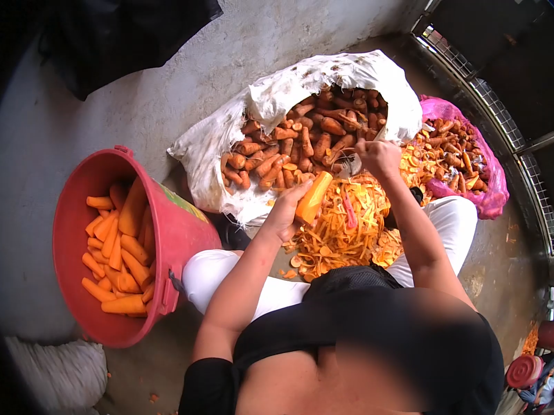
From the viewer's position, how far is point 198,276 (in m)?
0.377

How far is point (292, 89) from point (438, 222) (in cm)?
67.3

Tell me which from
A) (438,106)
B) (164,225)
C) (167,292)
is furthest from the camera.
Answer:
(438,106)

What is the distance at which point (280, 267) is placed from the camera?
0.858m

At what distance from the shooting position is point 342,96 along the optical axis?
0.790 m

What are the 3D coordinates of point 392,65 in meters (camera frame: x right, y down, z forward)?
(0.495, -0.667, 0.698)

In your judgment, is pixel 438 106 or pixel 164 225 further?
pixel 438 106

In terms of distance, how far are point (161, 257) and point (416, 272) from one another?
18.05 inches

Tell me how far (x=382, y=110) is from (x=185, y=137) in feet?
2.678

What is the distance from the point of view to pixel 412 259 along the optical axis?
1.114 feet

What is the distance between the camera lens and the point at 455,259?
1.179 ft

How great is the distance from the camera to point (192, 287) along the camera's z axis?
37.2 centimetres

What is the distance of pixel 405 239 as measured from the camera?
0.350 meters

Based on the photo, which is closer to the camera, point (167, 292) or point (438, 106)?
point (167, 292)

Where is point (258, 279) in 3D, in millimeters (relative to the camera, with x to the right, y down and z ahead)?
(-33, 120, 345)

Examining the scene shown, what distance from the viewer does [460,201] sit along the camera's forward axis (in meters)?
0.383

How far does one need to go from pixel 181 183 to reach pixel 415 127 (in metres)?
1.066

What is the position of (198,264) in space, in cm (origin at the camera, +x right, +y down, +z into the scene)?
(-16.1, 11.2, 39.7)

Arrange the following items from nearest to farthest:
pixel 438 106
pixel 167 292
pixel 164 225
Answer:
pixel 167 292 < pixel 164 225 < pixel 438 106

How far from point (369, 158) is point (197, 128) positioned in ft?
2.120

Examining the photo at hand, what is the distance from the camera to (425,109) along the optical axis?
82.1 centimetres

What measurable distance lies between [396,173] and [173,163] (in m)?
0.872
